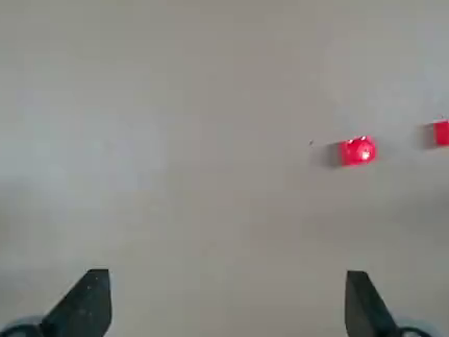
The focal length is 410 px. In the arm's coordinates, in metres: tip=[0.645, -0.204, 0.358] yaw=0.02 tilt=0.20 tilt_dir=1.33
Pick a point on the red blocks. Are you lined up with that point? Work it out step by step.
Red blocks: pixel (358, 150)
Spot straight below the gripper: (236, 203)
Offset right in the image ≈ 0.144 m
Offset up in the image ≈ 0.063 m
Image right, in the arm's axes = (cos(yaw), sin(yaw)) = (cos(0.02), sin(0.02)) = (1.000, 0.020)
Image up, in the arm's axes = (-sin(yaw), cos(yaw)) = (-0.020, 1.000)
Move = offset right × image right + offset up × image up = 0.144 × (1.000, 0.020) + 0.063 × (-0.020, 1.000) = (0.143, 0.066) m
New position = tip + move = (0.645, -0.204) + (0.143, 0.066) = (0.788, -0.138) m
Distance to move = √(0.143² + 0.066²) = 0.157 m
Lined up (within 0.02 m)? 0.157 ≥ 0.02, so no
